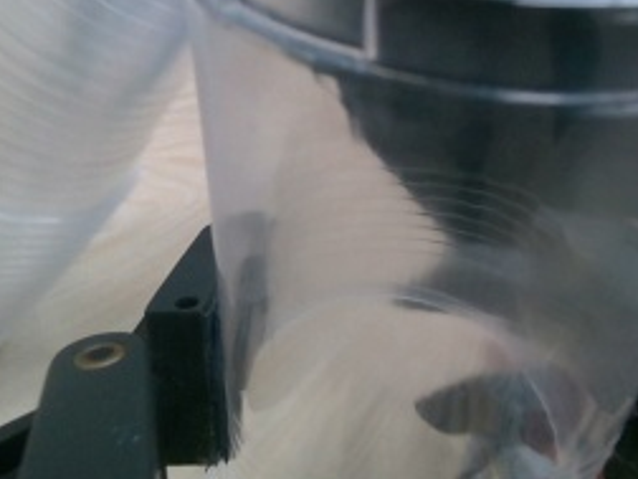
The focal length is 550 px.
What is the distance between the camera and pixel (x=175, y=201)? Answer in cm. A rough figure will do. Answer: Depth: 31 cm.
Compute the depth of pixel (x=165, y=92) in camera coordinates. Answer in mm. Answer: Maybe 138 mm.
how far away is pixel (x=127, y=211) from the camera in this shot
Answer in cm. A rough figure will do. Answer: It's about 28 cm away.
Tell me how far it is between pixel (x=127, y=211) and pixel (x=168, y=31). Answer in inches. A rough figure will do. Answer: Roughly 7 in in a straight line.
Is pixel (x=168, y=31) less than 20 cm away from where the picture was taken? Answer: Yes.
